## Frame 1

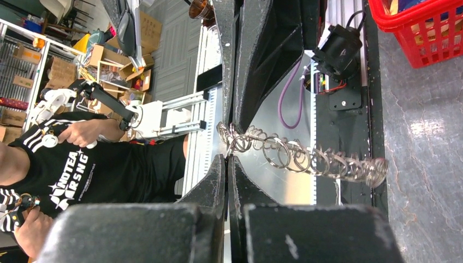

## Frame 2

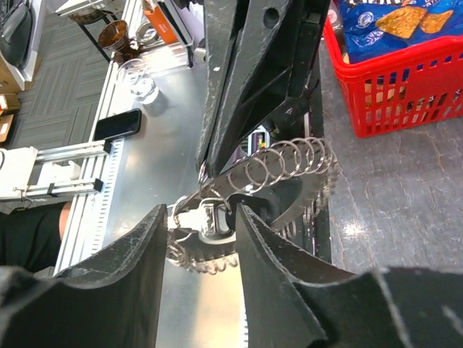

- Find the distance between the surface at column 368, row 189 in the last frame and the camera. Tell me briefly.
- Roughly 569 millimeters.
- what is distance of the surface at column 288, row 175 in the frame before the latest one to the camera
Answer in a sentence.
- That's 602 millimeters.
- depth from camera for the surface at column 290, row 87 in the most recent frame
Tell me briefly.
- Roughly 204 millimeters from the viewpoint.
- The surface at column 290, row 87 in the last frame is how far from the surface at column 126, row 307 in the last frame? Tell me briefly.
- About 172 millimeters, straight-line.
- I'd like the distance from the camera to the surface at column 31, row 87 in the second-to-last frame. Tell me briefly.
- Estimated at 2810 millimeters.
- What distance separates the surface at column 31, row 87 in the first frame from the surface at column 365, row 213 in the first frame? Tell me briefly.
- 3729 millimeters or so.
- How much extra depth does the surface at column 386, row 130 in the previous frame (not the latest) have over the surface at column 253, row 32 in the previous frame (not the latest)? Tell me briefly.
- 355 millimeters.
